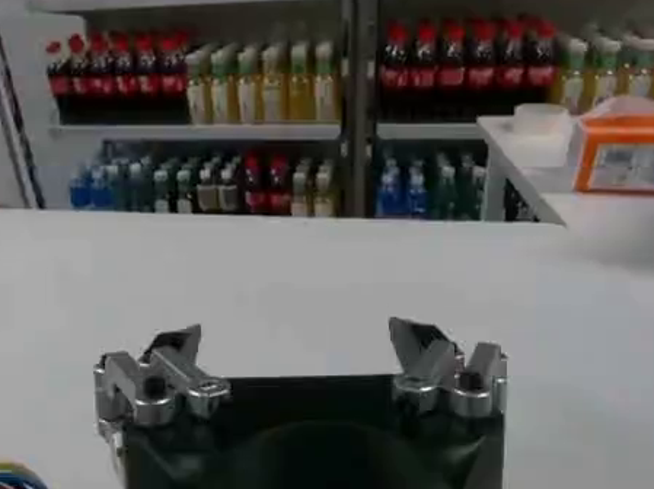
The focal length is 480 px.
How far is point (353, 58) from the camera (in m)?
1.156
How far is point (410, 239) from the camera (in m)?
0.568
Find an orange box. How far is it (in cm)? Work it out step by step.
Position in the image: (637, 154)
Endpoints: (643, 115), (643, 192)
Apparent size = 192 - 115 = 77 px
Physical size ~ 10.5 cm
Depth = focal length * physical size / apparent size = 480 * 10.5 / 77 = 65.5 cm
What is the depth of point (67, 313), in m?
0.460
